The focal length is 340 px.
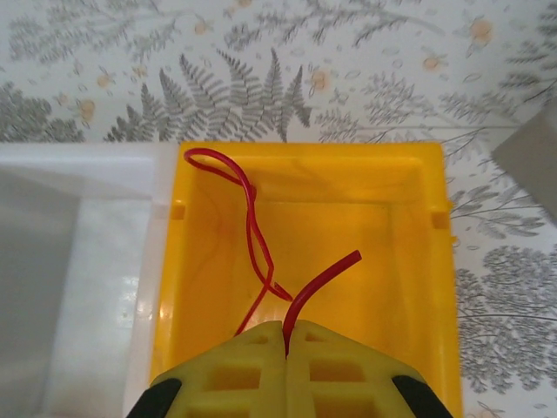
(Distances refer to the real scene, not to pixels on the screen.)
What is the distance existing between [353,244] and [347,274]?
0.063 feet

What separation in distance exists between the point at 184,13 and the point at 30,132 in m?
0.158

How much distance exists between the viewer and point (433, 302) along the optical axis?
0.436 feet

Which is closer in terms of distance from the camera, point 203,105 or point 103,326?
point 103,326

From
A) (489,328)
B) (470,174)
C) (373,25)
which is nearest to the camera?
(489,328)

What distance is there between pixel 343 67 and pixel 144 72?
155 mm

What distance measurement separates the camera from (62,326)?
229 mm

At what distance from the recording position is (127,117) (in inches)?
10.26

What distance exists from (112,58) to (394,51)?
8.73 inches

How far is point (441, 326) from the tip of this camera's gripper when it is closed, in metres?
0.072

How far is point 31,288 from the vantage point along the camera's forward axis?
0.208 metres

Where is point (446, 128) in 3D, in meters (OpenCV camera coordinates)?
(0.111, -0.053, 0.225)

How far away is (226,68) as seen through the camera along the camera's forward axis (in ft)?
0.847

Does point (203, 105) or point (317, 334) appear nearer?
point (317, 334)

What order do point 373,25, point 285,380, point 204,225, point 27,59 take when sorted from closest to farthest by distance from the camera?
point 285,380 < point 204,225 < point 373,25 < point 27,59

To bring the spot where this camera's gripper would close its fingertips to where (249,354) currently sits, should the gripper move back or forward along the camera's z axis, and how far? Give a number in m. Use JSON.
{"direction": "back", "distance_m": 0.021}

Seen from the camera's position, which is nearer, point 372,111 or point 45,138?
point 372,111

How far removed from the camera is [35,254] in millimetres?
209

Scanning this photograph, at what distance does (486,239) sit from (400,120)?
9.4 centimetres

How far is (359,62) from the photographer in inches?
9.61

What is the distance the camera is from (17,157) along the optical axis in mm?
175

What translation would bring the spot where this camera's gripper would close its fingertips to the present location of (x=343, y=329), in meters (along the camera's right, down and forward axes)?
(0.036, 0.037, 0.110)

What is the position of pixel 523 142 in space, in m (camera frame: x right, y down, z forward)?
(0.132, -0.036, 0.183)

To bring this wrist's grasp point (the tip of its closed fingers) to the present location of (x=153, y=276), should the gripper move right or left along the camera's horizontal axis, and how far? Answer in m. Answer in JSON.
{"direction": "left", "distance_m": 0.057}

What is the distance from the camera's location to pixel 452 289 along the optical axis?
133 mm

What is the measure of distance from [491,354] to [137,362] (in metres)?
0.190

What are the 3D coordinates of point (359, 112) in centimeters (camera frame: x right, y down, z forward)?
(5.4, -6.7, 23.6)
